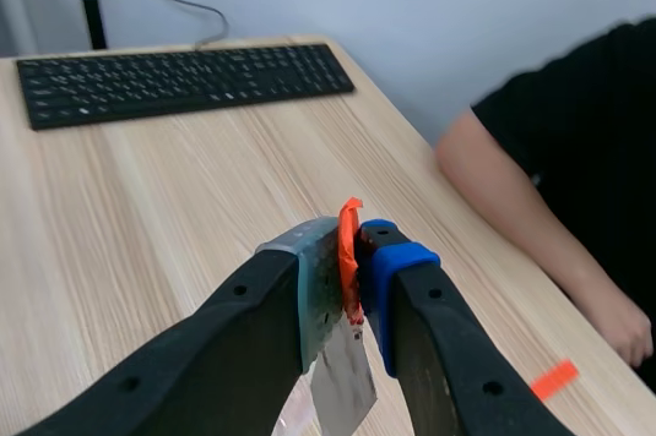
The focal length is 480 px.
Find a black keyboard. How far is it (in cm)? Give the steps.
Pixel: (92, 88)
Edges: (23, 95), (343, 70)
Apparent size = √((343 - 23)² + (95 - 70)²) = 321 px
True size ≈ 41.5 cm
Depth = focal length × true size / apparent size = 480 × 41.5 / 321 = 62.1 cm
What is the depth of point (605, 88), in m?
0.57
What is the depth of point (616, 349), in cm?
56.8
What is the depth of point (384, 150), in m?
0.67
